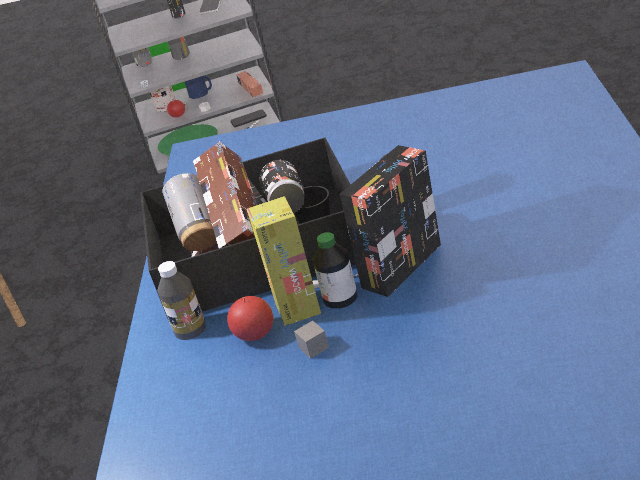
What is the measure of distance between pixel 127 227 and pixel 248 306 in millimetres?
1774

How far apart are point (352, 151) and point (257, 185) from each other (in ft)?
0.897

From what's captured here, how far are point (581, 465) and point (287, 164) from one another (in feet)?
2.686

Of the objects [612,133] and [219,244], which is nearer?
[219,244]

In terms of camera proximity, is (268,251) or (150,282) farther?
(150,282)

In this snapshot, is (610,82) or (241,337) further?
(610,82)

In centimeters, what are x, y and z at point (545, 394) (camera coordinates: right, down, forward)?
(33.3, 22.8, 131.7)

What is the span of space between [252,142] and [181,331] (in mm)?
722

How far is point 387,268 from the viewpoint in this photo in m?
1.558

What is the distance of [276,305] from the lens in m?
1.619

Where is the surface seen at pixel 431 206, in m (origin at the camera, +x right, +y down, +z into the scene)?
(0.202, -0.061, 1.619)

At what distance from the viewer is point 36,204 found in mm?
3490

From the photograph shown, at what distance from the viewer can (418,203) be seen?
5.198 feet

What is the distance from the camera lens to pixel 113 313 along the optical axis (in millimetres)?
2780

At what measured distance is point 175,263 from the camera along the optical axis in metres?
1.594

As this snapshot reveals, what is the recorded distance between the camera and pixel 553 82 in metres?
2.114

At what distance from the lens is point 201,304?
1.652 m

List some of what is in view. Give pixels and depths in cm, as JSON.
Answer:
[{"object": "box", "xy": [226, 194], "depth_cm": 166.4}]
